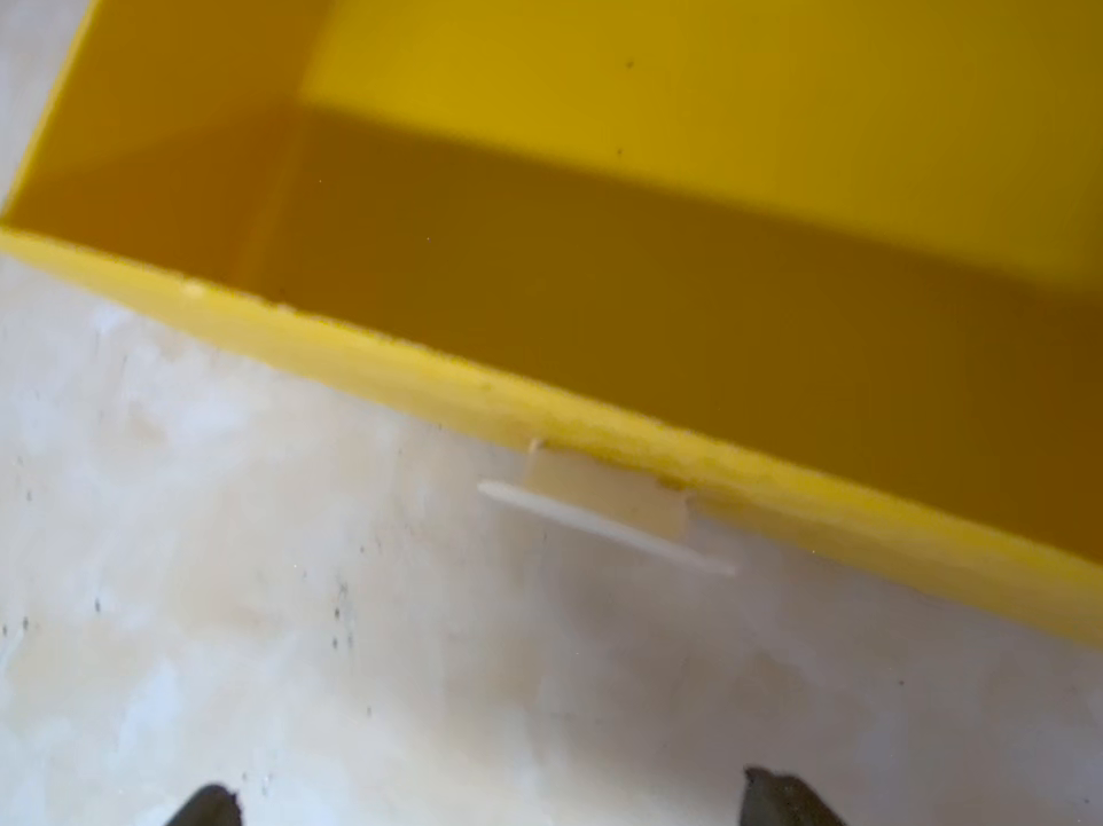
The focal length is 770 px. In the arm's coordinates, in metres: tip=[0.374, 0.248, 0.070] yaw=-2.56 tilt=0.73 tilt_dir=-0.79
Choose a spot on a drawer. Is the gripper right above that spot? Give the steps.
Drawer: at (1039, 221)
Where the gripper would land: (551, 741)
Gap right in the picture ≈ 0.093 m
Gap up in the picture ≈ 0.089 m
Picture right, in the arm's axes = (cos(yaw), sin(yaw)) = (cos(-2.56), sin(-2.56)) = (-0.836, -0.549)
Picture up, in the arm's axes = (-sin(yaw), cos(yaw)) = (0.549, -0.836)
Move = gap right * picture right + gap up * picture up = 0.093 * (-0.836, -0.549) + 0.089 * (0.549, -0.836) = (-0.029, -0.125) m
New position = tip + move = (0.374, 0.248) + (-0.029, -0.125) = (0.345, 0.123) m
Length of the move = sqrt((-0.029)^2 + (-0.125)^2) = 0.128 m
Lined up (within 0.02 m)? 0.128 >= 0.02, so no
